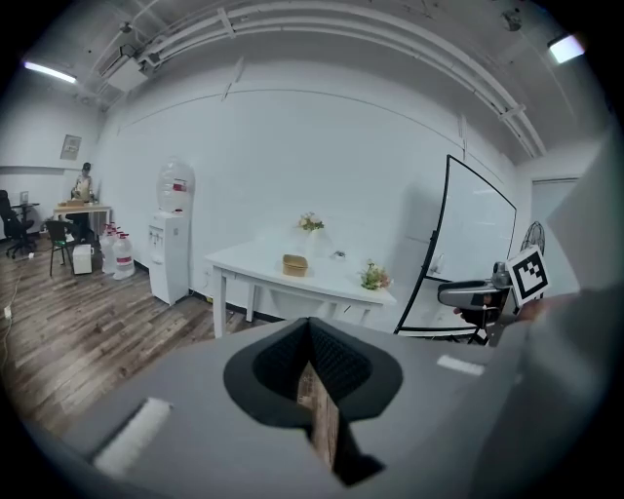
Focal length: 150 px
> What is the distance between the point at (444, 249) and the point at (273, 204), measured point to point?
(1) 361 cm
(2) 131 cm
(3) 218 cm
(4) 598 cm
(2) 131 cm
> Along the viewing direction, how far away is the point at (273, 204)?
(1) 233 cm
(2) 112 cm
(3) 487 cm
(4) 1015 cm
(2) 112 cm
> depth of the point at (185, 273)
(1) 75 cm
(2) 198 cm
(3) 122 cm
(3) 122 cm
> What distance is the point at (320, 175) from the camera at?
(1) 106 cm
(2) 168 cm
(1) 106 cm
> Which sits in front relative to the camera, the point at (444, 249) or the point at (346, 306)?
(1) the point at (444, 249)
(2) the point at (346, 306)
(1) the point at (444, 249)
